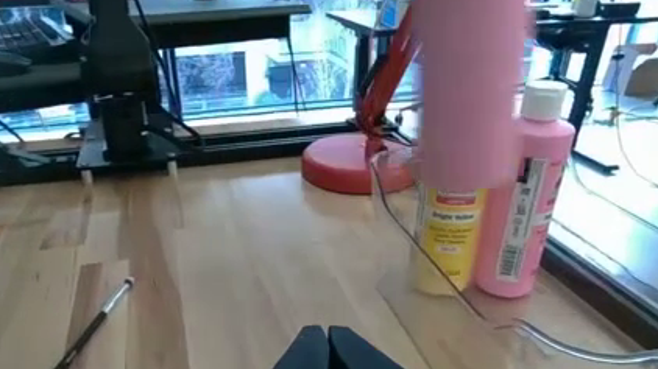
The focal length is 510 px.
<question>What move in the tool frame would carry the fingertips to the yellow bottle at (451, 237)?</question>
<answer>12 centimetres to the right, 7 centimetres down, 27 centimetres forward</answer>
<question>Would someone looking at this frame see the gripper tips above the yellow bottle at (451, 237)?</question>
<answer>no</answer>
